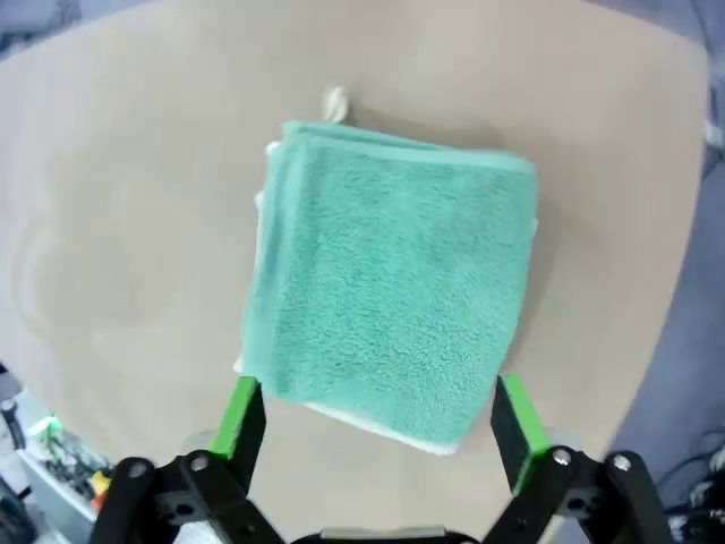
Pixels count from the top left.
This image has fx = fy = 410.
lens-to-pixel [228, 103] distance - 30.9 cm
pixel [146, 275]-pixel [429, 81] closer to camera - pixel [429, 81]
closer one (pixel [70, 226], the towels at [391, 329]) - the towels at [391, 329]
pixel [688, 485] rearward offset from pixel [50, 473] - 12.3 cm
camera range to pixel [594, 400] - 26.4 cm
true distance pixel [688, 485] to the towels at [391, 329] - 139.7 cm
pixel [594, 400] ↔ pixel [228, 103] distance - 37.2 cm
